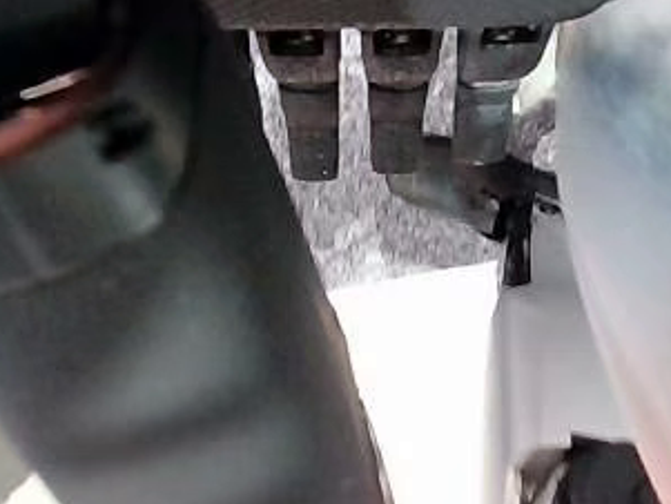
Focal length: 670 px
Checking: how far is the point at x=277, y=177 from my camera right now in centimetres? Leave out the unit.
7.7
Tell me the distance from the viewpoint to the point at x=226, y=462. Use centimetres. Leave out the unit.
8.2
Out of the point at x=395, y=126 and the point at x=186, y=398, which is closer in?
point at x=186, y=398
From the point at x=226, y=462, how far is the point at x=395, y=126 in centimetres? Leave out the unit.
10.9
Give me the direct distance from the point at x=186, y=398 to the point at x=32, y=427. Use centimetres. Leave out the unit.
1.8
